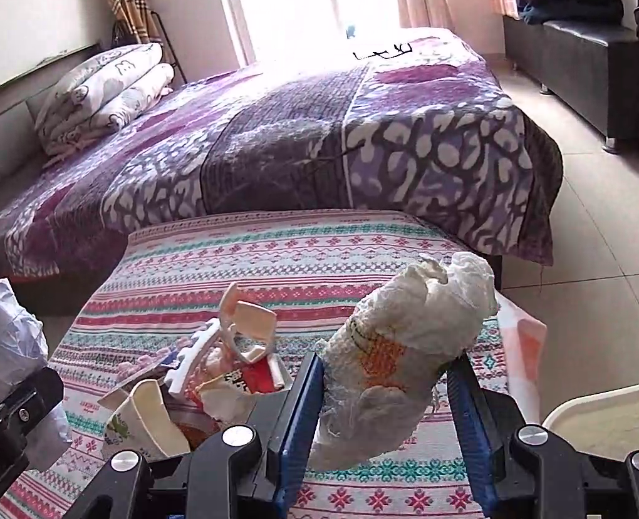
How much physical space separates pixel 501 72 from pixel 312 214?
1997mm

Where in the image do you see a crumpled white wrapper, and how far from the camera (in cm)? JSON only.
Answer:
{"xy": [407, 349], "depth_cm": 10.5}

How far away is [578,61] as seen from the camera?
3.197ft

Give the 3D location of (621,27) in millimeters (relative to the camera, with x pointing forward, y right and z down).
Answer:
(933, 1092, -923)

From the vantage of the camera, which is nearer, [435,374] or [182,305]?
[435,374]

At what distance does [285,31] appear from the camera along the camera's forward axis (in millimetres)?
2351

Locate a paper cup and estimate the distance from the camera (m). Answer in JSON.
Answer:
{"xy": [147, 424], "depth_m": 0.272}

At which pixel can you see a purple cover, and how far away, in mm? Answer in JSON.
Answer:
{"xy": [294, 142], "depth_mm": 591}

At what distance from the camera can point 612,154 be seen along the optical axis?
3.090 feet

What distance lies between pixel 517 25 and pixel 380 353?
2.18m

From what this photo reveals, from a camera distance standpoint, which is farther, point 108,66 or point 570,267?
point 108,66

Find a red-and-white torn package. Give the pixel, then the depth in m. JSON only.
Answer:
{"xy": [257, 376], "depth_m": 0.277}

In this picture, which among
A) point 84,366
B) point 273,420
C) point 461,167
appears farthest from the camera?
point 461,167

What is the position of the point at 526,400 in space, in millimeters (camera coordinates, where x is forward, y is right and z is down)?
(253, 156, 110)

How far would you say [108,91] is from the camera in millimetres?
1463

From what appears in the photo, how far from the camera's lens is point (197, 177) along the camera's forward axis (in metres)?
0.65

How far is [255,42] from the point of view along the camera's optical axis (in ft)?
7.96

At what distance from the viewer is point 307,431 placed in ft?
0.30

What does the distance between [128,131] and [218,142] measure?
3.186 ft

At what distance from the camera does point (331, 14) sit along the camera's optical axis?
2213 mm

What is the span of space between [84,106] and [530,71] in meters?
2.13
